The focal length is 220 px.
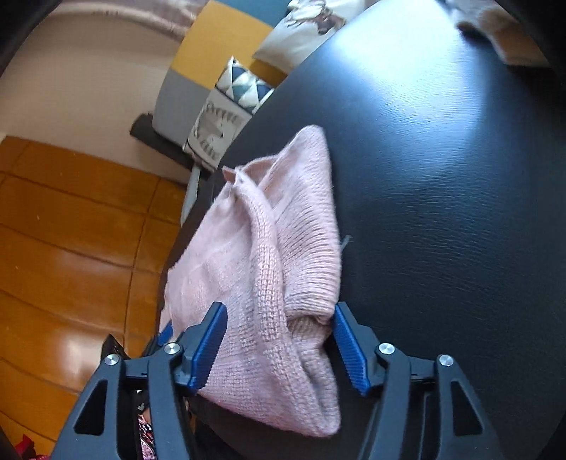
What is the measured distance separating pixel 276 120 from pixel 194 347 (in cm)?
32.8

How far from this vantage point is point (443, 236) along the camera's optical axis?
92 millimetres

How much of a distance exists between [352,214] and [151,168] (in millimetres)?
1697

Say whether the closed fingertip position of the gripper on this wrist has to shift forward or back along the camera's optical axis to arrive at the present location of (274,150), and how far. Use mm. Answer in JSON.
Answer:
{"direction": "forward", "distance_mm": 148}

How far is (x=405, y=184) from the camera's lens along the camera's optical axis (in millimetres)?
117

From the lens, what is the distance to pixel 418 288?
0.10 metres

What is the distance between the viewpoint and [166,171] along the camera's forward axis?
1.43 meters

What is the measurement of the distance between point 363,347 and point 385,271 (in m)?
0.06

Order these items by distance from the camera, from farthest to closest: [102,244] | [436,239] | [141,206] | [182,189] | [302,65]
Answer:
[182,189]
[141,206]
[102,244]
[302,65]
[436,239]

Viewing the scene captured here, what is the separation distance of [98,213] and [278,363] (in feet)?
4.99

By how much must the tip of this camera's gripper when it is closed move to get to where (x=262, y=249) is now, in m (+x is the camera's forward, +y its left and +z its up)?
(0.017, 0.012, 0.036)

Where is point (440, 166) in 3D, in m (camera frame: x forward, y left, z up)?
(0.097, -0.097, 0.049)

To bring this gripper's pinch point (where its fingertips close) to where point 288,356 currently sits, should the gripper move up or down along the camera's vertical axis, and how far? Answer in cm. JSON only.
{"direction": "down", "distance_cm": 2.4}

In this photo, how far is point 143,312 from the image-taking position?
1.02 m

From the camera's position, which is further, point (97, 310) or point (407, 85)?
point (97, 310)

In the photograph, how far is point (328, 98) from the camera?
0.675ft

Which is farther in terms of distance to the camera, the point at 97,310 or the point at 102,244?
the point at 102,244

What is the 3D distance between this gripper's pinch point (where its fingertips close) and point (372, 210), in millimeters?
88

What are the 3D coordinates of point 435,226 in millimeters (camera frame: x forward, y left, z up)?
(97, -86, 12)

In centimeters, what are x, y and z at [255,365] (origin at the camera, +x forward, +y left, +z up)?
(12.6, 1.5, -7.5)

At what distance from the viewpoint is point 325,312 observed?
117 mm

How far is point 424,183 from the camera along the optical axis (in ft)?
0.35

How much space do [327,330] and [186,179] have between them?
169.2cm

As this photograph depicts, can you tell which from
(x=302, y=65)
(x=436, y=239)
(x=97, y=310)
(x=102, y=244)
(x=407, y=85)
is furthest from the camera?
(x=102, y=244)

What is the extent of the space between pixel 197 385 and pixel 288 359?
0.06m

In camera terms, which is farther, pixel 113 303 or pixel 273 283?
pixel 113 303

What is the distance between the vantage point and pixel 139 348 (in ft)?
3.00
